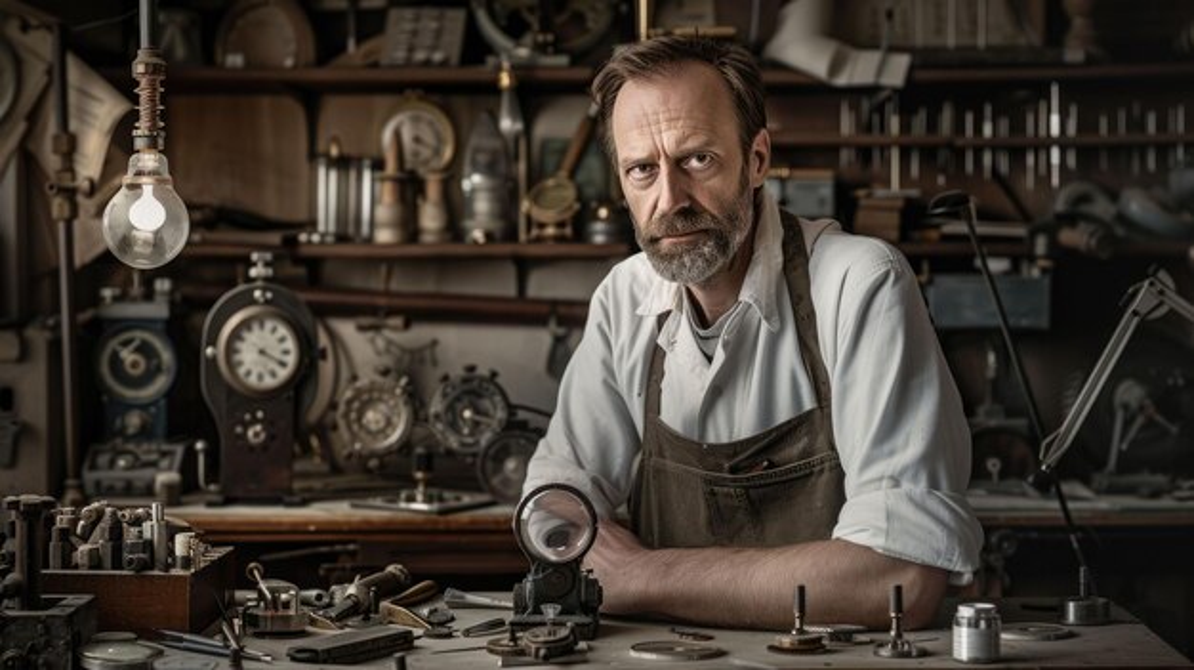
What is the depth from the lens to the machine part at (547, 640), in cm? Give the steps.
Edge pixels: (524, 646), (577, 636)
True span across the line of sight ≈ 8.7 cm
Span in pixels = √((577 − 524)² + (646 − 636)²) = 54 px
Focal length ≈ 1710 px
Depth = focal length × true span ÷ span in pixels = 1710 × 8.7 ÷ 54 = 275.5 cm
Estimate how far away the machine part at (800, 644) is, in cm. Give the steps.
Edge pixels: (767, 645), (824, 642)
True span across the line of sight ≈ 9.4 cm
Span in pixels = √((824 − 767)² + (645 − 642)²) = 57 px
Depth = focal length × true span ÷ span in pixels = 1710 × 9.4 ÷ 57 = 282.0 cm
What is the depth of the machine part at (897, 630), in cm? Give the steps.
Edge pixels: (893, 585), (918, 657)
True span across the line of sight ≈ 12.5 cm
Span in pixels = √((918 − 893)² + (657 − 585)²) = 76 px
Depth = focal length × true span ÷ span in pixels = 1710 × 12.5 ÷ 76 = 281.2 cm
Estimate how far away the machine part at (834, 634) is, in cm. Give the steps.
Edge pixels: (808, 632), (868, 632)
True span across the line of sight ≈ 10.0 cm
Span in pixels = 868 − 808 = 60 px
Depth = focal length × true span ÷ span in pixels = 1710 × 10.0 ÷ 60 = 285.0 cm
